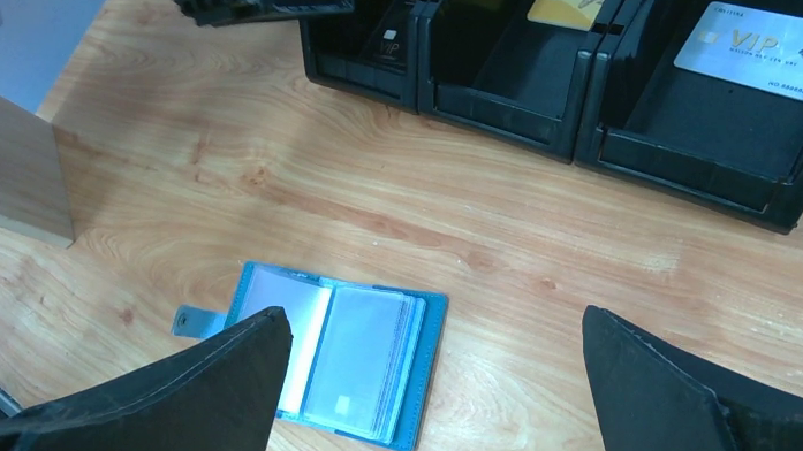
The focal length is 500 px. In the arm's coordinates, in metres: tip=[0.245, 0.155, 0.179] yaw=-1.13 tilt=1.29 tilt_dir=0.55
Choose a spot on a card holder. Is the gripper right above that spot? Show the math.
Card holder: pixel (366, 327)
Spot straight below the gripper: (525, 392)
Error right in the picture ≈ -0.101 m
Error up in the picture ≈ 0.046 m
Picture right, in the arm's axes = (cos(yaw), sin(yaw)) = (cos(-1.13), sin(-1.13)) = (0.427, -0.904)
Picture up, in the arm's axes = (-sin(yaw), cos(yaw)) = (0.904, 0.427)
Move = error right × picture right + error up × picture up = -0.101 × (0.427, -0.904) + 0.046 × (0.904, 0.427) = (-0.002, 0.111) m
Goal = tip + move = (0.245, 0.155) + (-0.002, 0.111) = (0.243, 0.266) m
Length of the move = √((-0.002)² + 0.111²) = 0.111 m
Lined up (within 0.02 m)? 0.111 ≥ 0.02, so no
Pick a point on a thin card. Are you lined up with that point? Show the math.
Thin card: pixel (777, 53)
Spot straight below the gripper: (525, 392)
Error right in the picture ≈ 0.173 m
Error up in the picture ≈ 0.194 m
Picture right, in the arm's axes = (cos(yaw), sin(yaw)) = (cos(-1.13), sin(-1.13)) = (0.427, -0.904)
Picture up, in the arm's axes = (-sin(yaw), cos(yaw)) = (0.904, 0.427)
Move = error right × picture right + error up × picture up = 0.173 × (0.427, -0.904) + 0.194 × (0.904, 0.427) = (0.249, -0.074) m
Goal = tip + move = (0.245, 0.155) + (0.249, -0.074) = (0.494, 0.081) m
Length of the move = √(0.249² + (-0.074)²) = 0.260 m
Lined up (within 0.02 m)? 0.260 ≥ 0.02, so no
